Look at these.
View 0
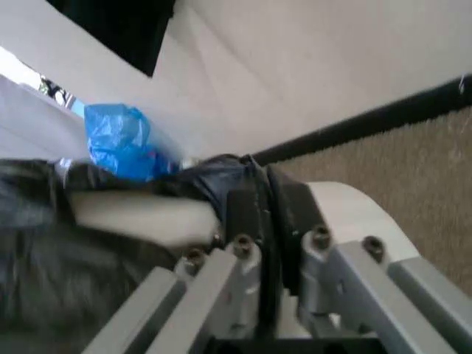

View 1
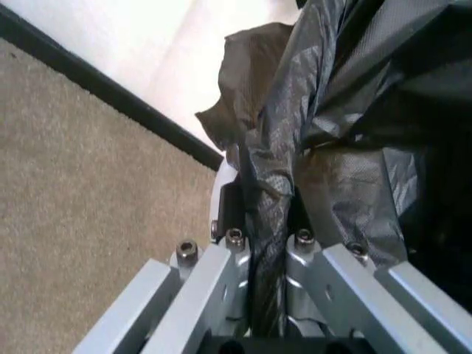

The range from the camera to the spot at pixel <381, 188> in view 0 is 448 mm.
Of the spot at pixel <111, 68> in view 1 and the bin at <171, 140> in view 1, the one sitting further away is the bin at <171, 140> in view 1.
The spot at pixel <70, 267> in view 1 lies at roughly 392 mm from the camera.
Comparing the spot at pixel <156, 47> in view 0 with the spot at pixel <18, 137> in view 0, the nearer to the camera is the spot at pixel <156, 47> in view 0.
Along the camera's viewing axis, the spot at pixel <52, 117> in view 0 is 1164 mm out.
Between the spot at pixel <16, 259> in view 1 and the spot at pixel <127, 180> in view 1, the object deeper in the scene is the spot at pixel <127, 180> in view 1.
